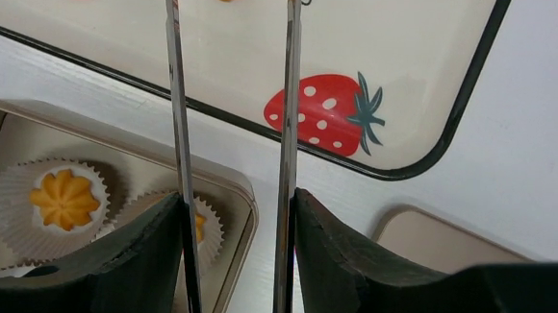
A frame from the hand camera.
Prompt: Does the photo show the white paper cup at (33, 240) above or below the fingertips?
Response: Below

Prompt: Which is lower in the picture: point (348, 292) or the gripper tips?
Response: Point (348, 292)

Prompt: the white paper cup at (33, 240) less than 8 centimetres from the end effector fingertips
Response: No

